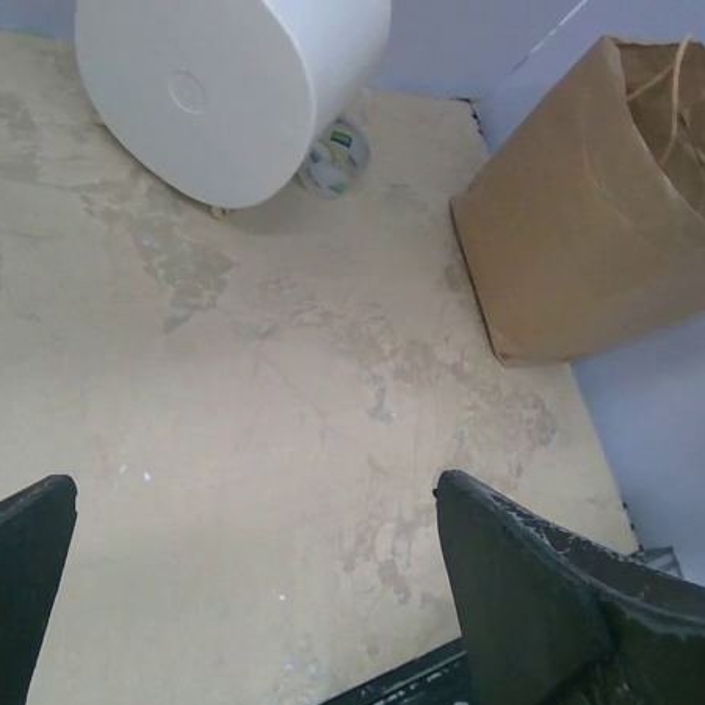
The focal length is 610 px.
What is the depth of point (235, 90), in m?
0.492
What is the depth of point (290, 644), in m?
0.545
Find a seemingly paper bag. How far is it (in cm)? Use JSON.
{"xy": [622, 212], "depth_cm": 57.9}
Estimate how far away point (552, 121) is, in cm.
64.3
